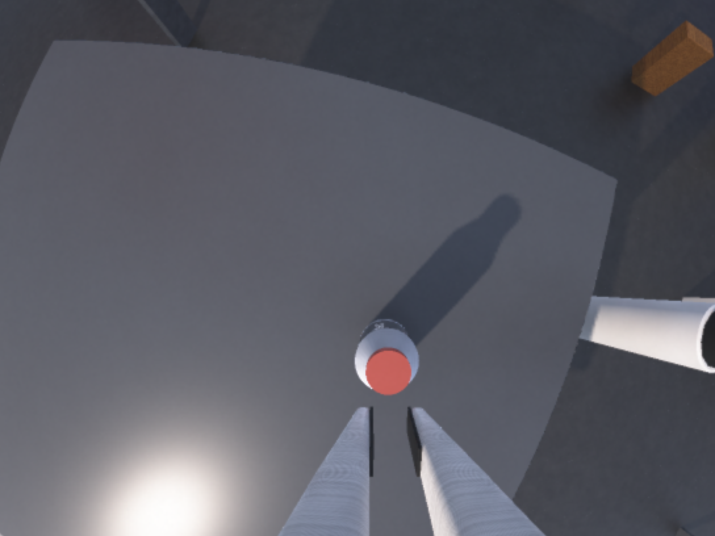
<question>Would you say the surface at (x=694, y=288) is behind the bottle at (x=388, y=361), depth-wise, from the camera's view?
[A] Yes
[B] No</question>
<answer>A</answer>
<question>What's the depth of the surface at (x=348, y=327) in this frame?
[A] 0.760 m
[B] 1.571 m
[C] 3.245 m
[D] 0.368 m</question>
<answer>D</answer>
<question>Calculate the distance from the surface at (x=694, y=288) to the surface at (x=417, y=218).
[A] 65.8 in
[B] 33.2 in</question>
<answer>A</answer>
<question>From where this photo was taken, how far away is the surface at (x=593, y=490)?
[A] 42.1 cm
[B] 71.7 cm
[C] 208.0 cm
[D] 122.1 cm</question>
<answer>D</answer>
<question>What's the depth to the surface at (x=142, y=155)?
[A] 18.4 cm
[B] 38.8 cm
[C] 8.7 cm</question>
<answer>B</answer>
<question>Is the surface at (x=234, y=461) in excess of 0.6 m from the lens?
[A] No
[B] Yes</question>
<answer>A</answer>
